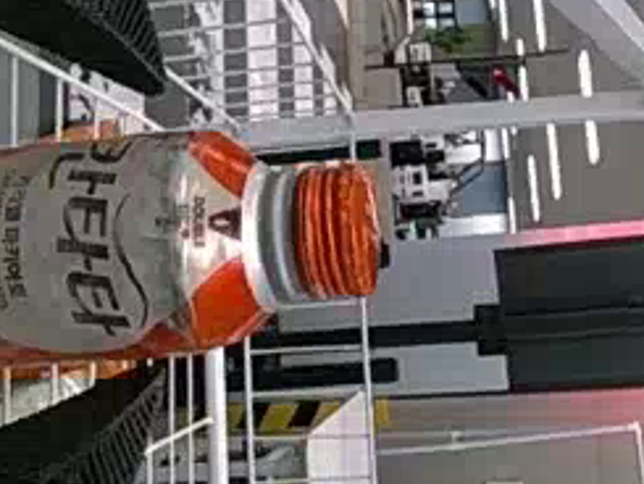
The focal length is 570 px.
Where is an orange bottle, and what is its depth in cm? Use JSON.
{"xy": [122, 251], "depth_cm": 13.4}
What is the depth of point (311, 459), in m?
0.982
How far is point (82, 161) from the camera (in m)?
0.143
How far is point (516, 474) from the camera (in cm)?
186.9
